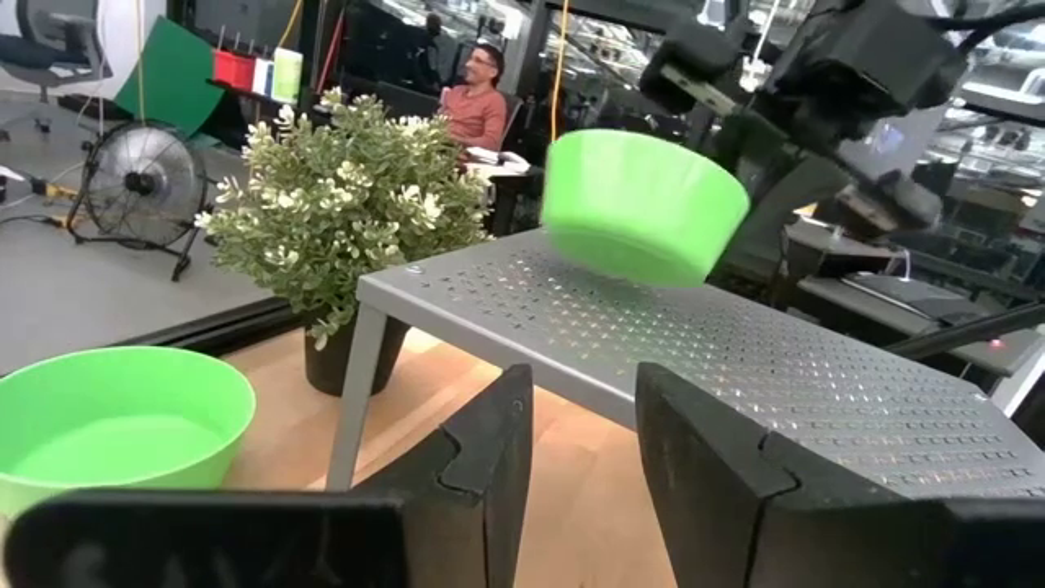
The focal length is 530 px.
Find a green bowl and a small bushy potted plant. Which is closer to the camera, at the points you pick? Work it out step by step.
Green bowl: pixel (644, 211), depth ≈ 25.7 cm
Small bushy potted plant: pixel (356, 203), depth ≈ 31.4 cm
Compare the depths: 25.7 < 31.4
Answer: green bowl
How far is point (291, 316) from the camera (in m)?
0.481
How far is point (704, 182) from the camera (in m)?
0.261
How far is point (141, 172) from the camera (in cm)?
222.7
